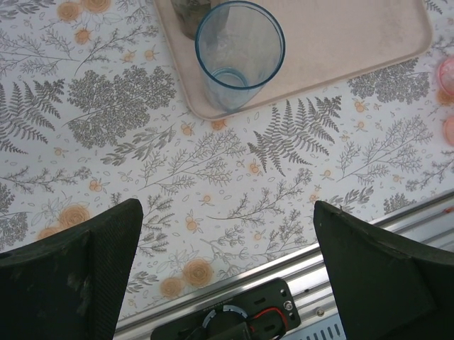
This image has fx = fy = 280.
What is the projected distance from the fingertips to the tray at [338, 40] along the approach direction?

Around 32.9 centimeters forward.

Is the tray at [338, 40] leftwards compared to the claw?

No.

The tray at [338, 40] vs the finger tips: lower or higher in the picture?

In the picture, the tray at [338, 40] appears higher than the finger tips.

